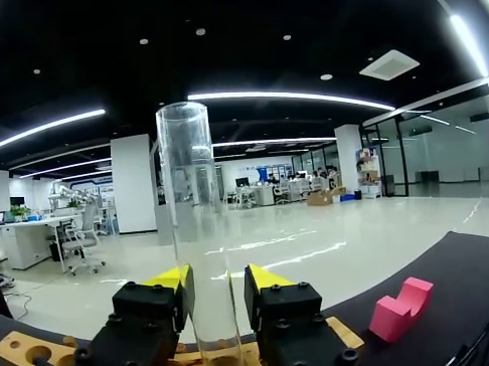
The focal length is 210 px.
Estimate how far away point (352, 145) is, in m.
5.28
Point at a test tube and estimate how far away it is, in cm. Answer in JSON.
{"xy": [194, 206], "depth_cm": 9.3}
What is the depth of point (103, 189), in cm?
510.9
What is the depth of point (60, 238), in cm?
248.6
